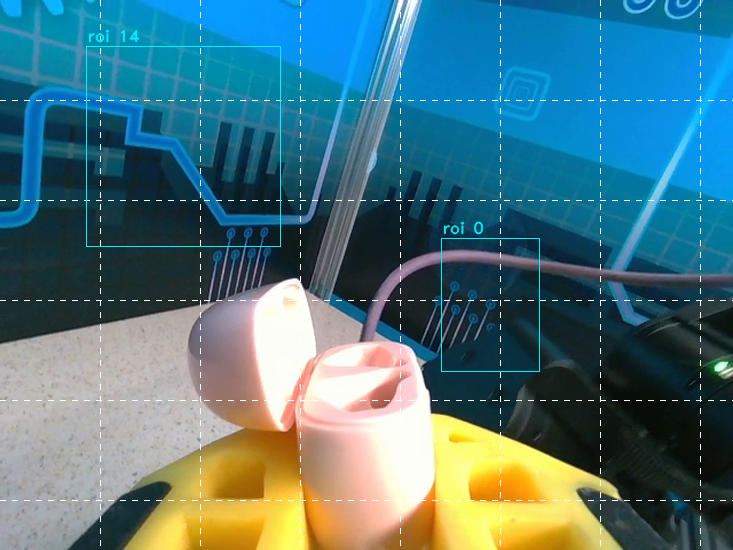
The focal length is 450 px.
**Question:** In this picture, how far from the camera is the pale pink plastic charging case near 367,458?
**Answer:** 57 mm

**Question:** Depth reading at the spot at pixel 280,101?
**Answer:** 696 mm

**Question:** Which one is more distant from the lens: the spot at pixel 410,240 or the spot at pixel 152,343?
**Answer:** the spot at pixel 410,240

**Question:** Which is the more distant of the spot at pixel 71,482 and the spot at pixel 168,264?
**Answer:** the spot at pixel 168,264

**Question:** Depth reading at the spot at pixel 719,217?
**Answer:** 599 mm

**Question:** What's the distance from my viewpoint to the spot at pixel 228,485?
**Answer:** 68 mm

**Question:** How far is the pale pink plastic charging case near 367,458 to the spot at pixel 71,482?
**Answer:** 440 mm

